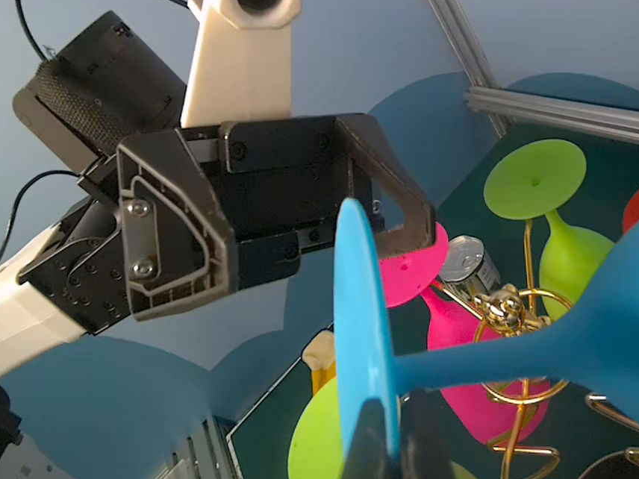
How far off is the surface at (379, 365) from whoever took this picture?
9.9cm

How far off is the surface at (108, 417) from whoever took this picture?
88.0cm

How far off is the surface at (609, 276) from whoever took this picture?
11.7cm

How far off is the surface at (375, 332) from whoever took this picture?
10.1cm

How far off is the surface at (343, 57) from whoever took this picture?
80.8cm

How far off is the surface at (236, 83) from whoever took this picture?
21.1cm

